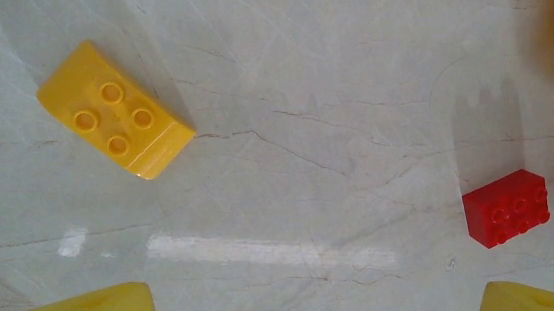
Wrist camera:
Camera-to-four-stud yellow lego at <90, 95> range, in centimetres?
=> 16.3 cm
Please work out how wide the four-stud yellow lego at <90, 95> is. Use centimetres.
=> 3.2 cm
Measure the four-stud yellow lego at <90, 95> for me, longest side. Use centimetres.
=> 6.1 cm
